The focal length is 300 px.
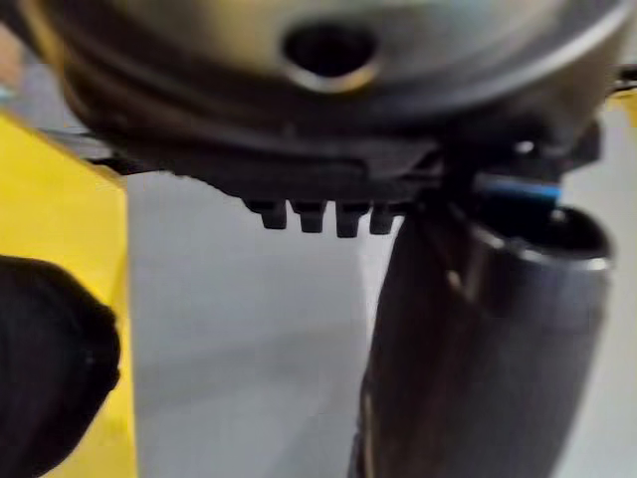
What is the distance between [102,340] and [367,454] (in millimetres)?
129

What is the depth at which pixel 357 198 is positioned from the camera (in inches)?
2.43

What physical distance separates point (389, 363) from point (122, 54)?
0.228 ft

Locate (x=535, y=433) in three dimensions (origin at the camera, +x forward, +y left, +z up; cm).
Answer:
(5.2, -3.6, -3.1)

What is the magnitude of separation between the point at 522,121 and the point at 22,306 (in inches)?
6.49

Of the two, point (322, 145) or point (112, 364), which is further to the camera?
point (112, 364)

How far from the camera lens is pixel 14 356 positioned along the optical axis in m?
0.105

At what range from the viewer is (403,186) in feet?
0.184

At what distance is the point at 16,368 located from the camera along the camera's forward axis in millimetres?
104

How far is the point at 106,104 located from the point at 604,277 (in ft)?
0.255

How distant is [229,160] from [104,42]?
0.068 ft

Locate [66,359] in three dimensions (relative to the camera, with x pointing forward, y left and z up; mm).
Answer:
(121, 109, -43)

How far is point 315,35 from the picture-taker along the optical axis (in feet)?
0.123

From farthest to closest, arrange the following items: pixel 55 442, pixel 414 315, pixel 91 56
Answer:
pixel 55 442, pixel 414 315, pixel 91 56

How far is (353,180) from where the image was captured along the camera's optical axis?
0.055m

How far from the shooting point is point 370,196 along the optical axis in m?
0.060

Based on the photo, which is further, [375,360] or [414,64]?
[375,360]

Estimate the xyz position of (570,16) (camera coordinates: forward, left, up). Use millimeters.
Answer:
(37, -31, 31)

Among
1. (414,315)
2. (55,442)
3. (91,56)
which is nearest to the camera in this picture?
(91,56)

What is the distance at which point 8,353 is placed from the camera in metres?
0.103

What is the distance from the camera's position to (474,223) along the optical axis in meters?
0.048
